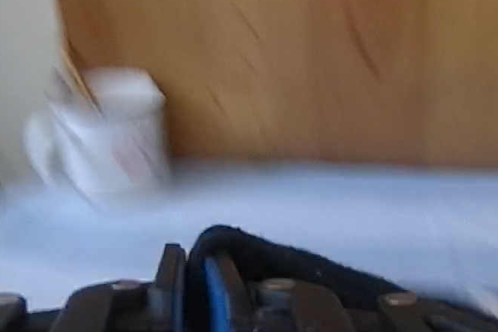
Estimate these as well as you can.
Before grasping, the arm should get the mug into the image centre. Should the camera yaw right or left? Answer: left
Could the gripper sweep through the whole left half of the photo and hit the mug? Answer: yes
